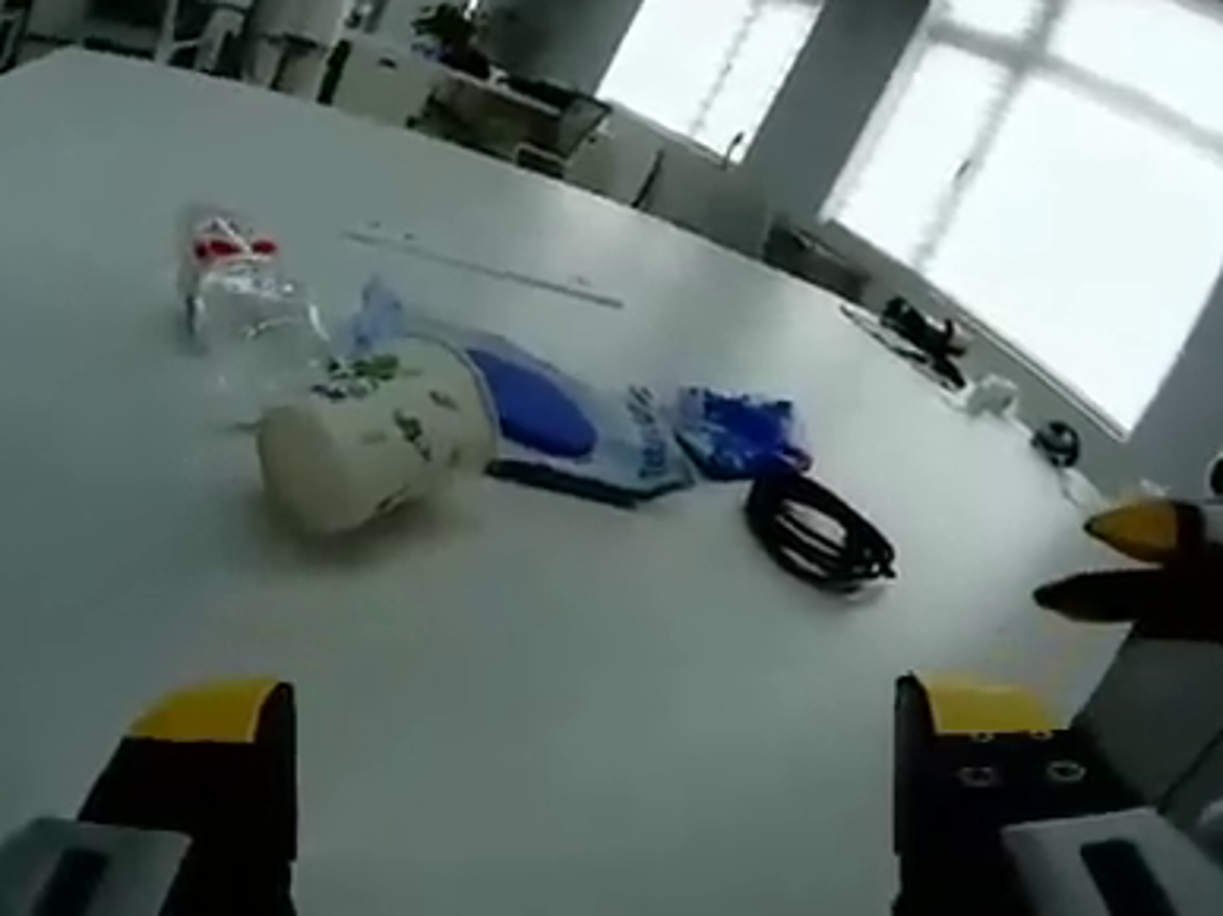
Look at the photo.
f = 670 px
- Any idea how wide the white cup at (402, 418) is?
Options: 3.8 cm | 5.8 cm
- 5.8 cm
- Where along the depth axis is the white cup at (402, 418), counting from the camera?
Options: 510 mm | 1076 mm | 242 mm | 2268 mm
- 242 mm
